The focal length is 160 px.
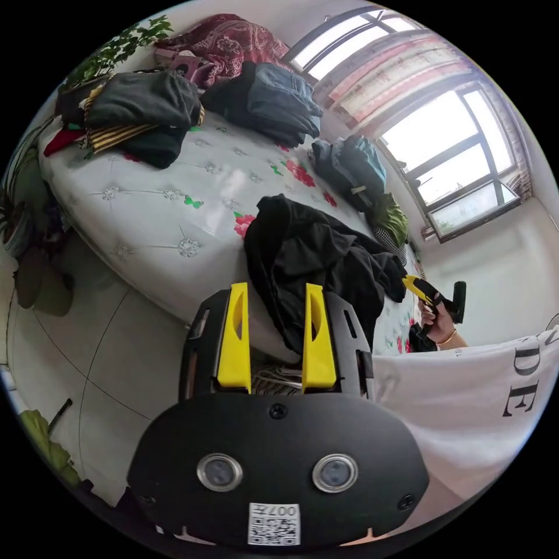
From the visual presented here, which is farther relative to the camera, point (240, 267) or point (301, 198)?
point (301, 198)

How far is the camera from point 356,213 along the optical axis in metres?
0.860

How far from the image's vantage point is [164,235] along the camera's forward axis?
9.62 inches

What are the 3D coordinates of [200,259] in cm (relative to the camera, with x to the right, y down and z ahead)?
(-14.9, -4.6, 27.6)

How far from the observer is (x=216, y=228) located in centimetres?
31.5

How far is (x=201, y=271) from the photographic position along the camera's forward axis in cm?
27.2

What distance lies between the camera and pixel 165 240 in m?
0.244

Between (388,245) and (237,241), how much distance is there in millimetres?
1007

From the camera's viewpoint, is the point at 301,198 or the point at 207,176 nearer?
the point at 207,176

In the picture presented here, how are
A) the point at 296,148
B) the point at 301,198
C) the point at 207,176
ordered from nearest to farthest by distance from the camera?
the point at 207,176 < the point at 301,198 < the point at 296,148

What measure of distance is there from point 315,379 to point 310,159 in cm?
105.1

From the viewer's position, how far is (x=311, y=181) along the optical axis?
2.171 ft

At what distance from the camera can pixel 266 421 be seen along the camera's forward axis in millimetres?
43

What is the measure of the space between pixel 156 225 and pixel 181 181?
0.140m

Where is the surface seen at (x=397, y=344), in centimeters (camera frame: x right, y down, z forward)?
(59.2, 30.7, 68.7)

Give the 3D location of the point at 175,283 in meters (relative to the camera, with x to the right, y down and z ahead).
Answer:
(-0.186, -0.002, 0.252)

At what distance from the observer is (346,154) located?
62.0 cm

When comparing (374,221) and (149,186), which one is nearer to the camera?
(149,186)

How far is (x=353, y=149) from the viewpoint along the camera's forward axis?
58.9cm

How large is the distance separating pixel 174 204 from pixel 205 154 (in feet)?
0.765

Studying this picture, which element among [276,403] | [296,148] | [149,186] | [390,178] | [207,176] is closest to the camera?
[276,403]

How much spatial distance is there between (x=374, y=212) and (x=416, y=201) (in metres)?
1.760

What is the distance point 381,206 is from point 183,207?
1033mm
